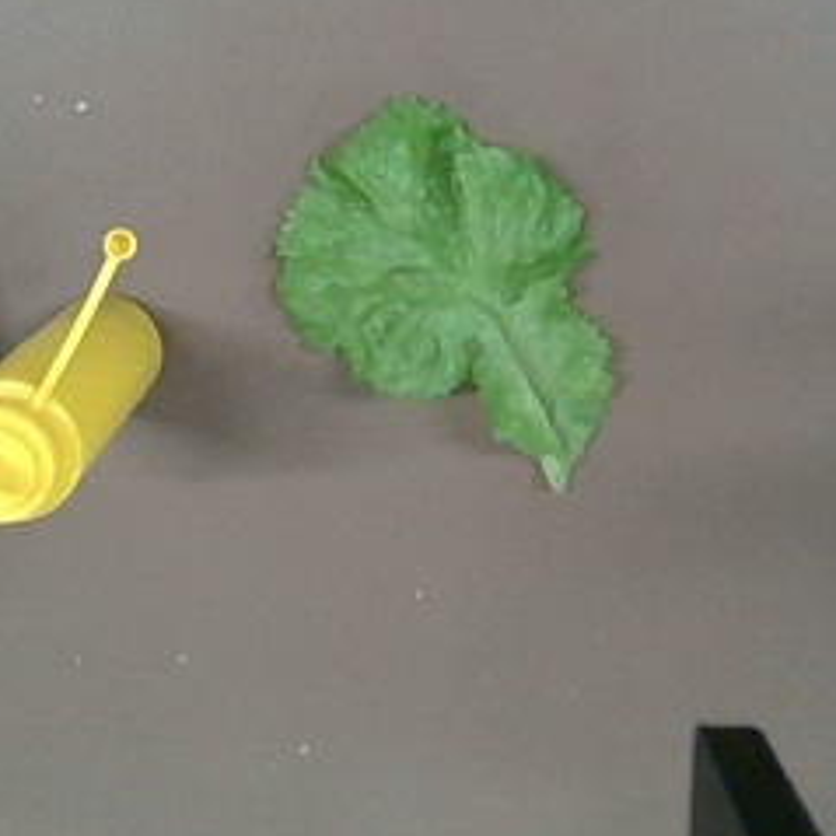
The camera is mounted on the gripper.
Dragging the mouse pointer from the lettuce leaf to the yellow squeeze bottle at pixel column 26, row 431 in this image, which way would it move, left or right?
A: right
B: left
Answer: B
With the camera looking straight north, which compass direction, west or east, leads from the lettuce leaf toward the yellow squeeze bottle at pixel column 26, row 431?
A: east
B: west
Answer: B
